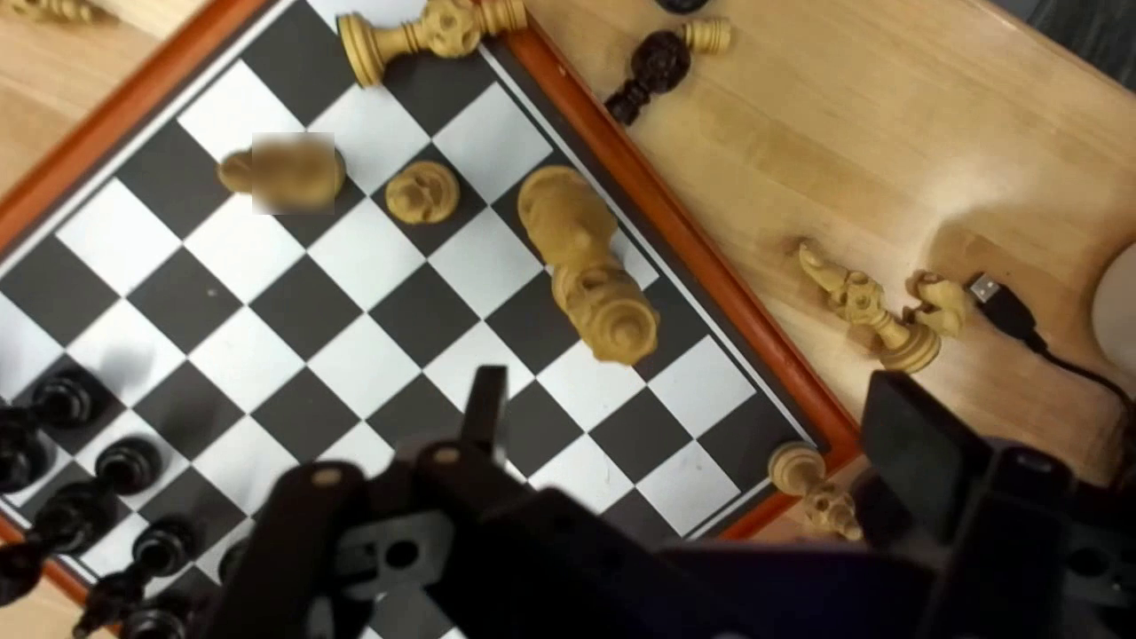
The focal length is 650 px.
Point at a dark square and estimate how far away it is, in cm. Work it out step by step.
Location: (305, 307)
Edges: (277, 279), (333, 337)
Span in pixels = sqrt((333 - 277)^2 + (337 - 279)^2) = 81 px
Actual span: about 3.7 cm
Distance = focal length * actual span / span in pixels = 650 * 3.7 / 81 = 29.7 cm
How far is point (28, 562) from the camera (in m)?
0.284
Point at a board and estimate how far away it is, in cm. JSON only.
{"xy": [281, 338], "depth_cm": 31.3}
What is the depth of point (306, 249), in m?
0.305
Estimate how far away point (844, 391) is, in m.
0.353
